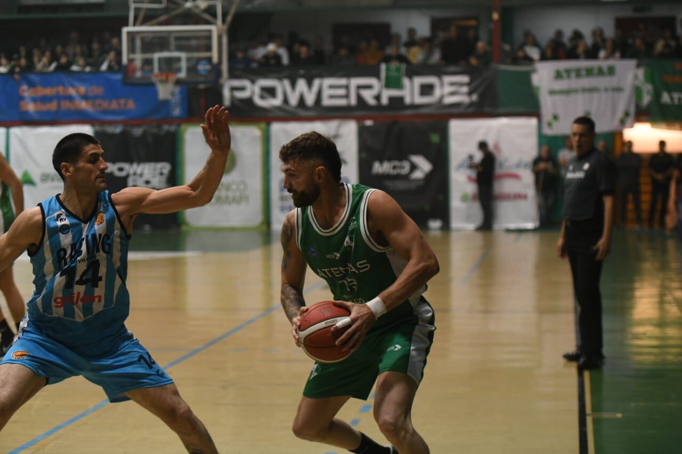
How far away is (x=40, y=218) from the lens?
4289 millimetres

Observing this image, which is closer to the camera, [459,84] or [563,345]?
[563,345]

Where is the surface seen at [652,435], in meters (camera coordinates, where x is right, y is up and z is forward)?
(1.92, -1.28, 5.61)

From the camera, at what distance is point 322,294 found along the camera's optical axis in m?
11.6

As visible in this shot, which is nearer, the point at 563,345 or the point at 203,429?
the point at 203,429

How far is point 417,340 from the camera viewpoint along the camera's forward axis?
423cm

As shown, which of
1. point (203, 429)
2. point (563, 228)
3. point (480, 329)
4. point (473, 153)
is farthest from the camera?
point (473, 153)

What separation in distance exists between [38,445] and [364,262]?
102 inches

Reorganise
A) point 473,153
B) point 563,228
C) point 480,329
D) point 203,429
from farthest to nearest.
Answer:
point 473,153, point 480,329, point 563,228, point 203,429

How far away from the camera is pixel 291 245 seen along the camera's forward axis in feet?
14.6

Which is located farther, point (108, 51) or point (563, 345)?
point (108, 51)

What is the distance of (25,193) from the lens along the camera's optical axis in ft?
73.0

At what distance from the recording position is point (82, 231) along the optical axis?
14.2 ft

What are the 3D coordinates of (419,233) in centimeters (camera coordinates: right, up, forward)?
(36, -3, 416)

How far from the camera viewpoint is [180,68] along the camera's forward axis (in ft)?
64.3

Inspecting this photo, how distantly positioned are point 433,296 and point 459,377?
411cm

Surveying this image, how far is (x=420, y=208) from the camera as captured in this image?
21.7 meters

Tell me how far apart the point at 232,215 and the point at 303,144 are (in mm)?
18301

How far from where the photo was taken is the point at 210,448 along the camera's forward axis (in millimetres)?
4348

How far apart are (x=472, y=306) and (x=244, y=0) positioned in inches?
689

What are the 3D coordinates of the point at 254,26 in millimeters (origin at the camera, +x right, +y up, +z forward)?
(-2549, 5949, 27047)

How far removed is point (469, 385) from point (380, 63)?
16756mm

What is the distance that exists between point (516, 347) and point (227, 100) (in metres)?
15.3
